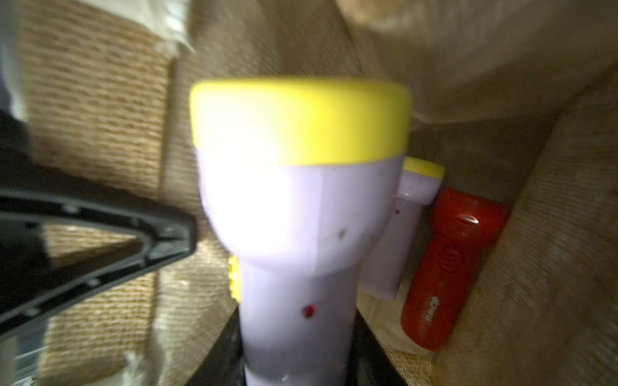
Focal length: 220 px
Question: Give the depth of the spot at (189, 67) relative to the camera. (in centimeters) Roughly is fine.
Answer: 7cm.

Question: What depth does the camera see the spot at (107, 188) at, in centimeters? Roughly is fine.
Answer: 6cm or so.

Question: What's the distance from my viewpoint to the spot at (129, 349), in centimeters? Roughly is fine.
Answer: About 8cm from the camera.

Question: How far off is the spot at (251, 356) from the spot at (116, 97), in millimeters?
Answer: Roughly 81mm.

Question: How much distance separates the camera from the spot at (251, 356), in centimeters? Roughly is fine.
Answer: Maybe 7cm.

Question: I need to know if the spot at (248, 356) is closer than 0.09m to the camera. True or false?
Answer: True.

